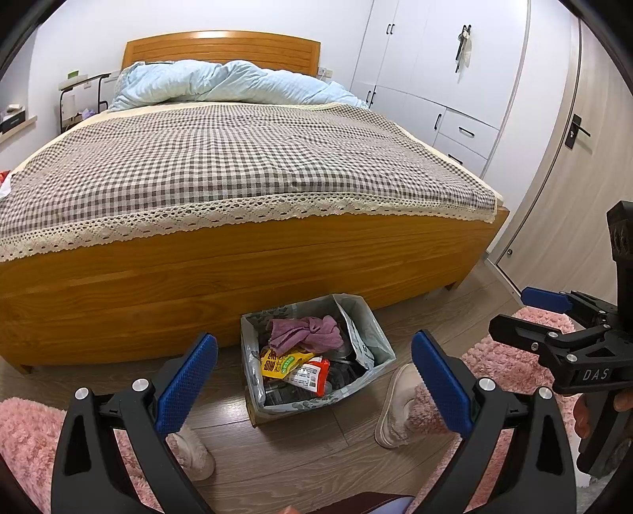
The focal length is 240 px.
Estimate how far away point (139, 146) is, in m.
0.312
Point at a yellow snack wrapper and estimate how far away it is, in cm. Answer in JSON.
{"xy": [275, 366], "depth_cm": 38.2}
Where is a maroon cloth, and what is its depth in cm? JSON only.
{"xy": [315, 334], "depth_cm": 41.9}
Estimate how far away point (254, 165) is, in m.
0.313
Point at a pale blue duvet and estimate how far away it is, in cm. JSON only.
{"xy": [264, 89], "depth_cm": 89.4}
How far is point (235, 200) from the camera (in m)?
0.289
